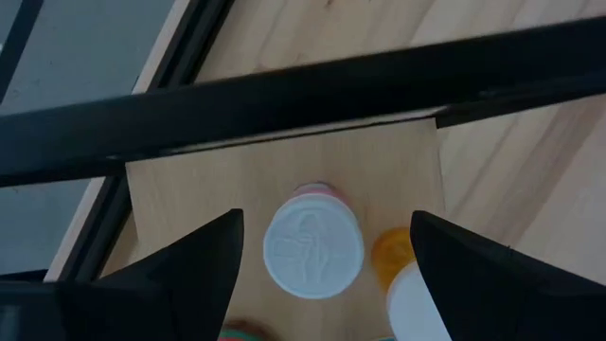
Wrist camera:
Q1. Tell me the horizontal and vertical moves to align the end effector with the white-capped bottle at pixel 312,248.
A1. 0.7 centimeters to the left / 1.1 centimeters down

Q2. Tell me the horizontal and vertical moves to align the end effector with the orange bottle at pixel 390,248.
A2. 3.7 centimeters to the right / 4.3 centimeters down

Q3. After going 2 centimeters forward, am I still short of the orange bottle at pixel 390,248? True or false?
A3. True

